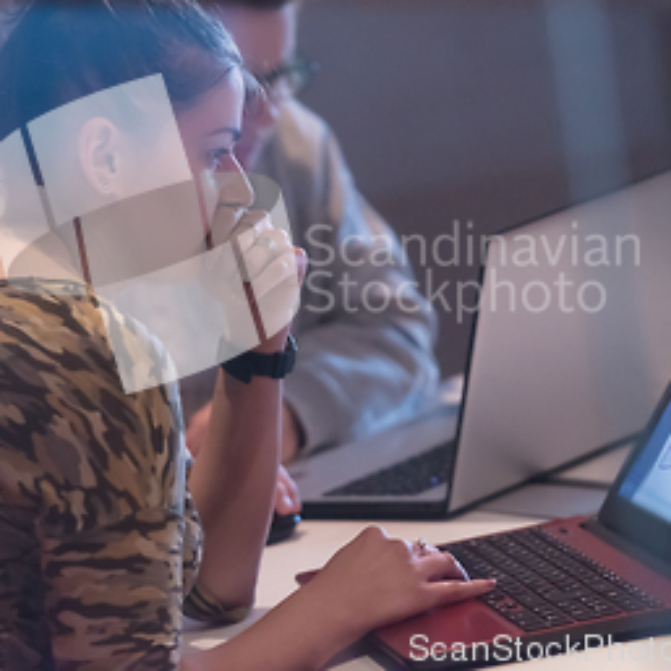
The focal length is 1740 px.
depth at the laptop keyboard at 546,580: 1.20 meters
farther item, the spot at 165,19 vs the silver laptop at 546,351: the silver laptop at 546,351
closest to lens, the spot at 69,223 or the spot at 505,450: the spot at 69,223
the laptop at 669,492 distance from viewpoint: 1.25 meters
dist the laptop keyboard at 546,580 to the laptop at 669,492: 0.12 meters
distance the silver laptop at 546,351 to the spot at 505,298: 0.08 meters
